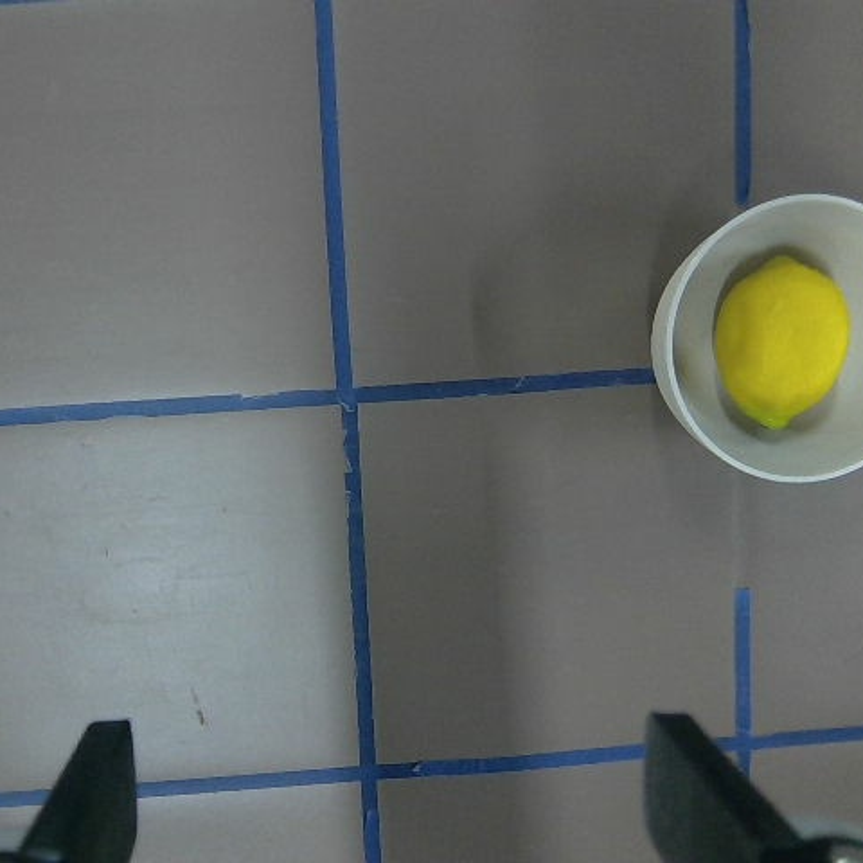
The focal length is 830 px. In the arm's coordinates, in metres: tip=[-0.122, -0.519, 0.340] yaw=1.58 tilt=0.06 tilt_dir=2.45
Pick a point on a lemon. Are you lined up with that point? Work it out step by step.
Lemon: at (784, 319)
Spot straight below the gripper: (321, 493)
Offset right in the image ≈ 0.248 m
Offset up in the image ≈ 0.096 m
Image right, in the arm's axes = (cos(yaw), sin(yaw)) = (cos(1.58), sin(1.58)) = (-0.009, 1.000)
Image up, in the arm's axes = (-sin(yaw), cos(yaw)) = (-1.000, -0.009)
Move = offset right × image right + offset up × image up = 0.248 × (-0.009, 1.000) + 0.096 × (-1.000, -0.009) = (-0.098, 0.247) m
New position = tip + move = (-0.122, -0.519) + (-0.098, 0.247) = (-0.220, -0.272) m
Length of the move = √((-0.098)² + 0.247²) = 0.266 m
Lined up (within 0.02 m)? 0.266 ≥ 0.02, so no
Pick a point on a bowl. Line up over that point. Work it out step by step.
Bowl: at (836, 234)
Spot straight below the gripper: (321, 493)
Offset right in the image ≈ 0.281 m
Offset up in the image ≈ 0.141 m
Image right, in the arm's axes = (cos(yaw), sin(yaw)) = (cos(1.58), sin(1.58)) = (-0.009, 1.000)
Image up, in the arm's axes = (-sin(yaw), cos(yaw)) = (-1.000, -0.009)
Move = offset right × image right + offset up × image up = 0.281 × (-0.009, 1.000) + 0.141 × (-1.000, -0.009) = (-0.144, 0.280) m
New position = tip + move = (-0.122, -0.519) + (-0.144, 0.280) = (-0.266, -0.239) m
Length of the move = √((-0.144)² + 0.280²) = 0.315 m
Already lined up (within 0.02 m)? 0.315 ≥ 0.02, so no
